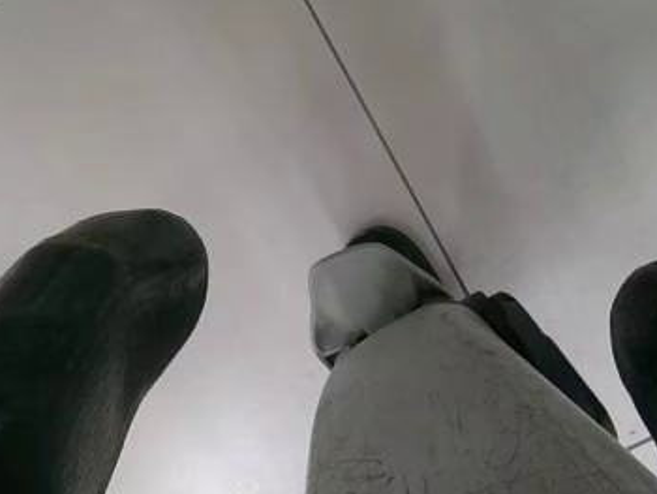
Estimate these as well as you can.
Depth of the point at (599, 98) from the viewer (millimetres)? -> 552 mm
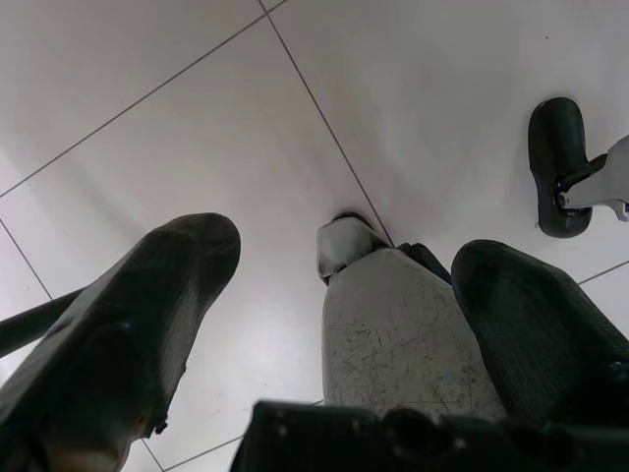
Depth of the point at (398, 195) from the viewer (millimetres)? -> 571 mm
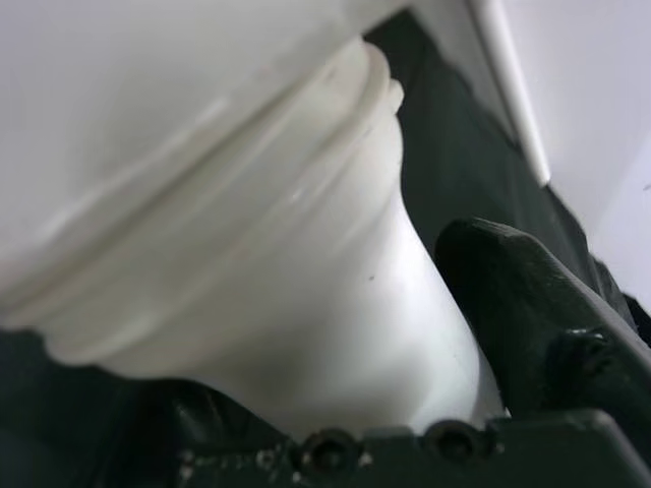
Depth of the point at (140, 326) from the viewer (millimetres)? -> 69 mm
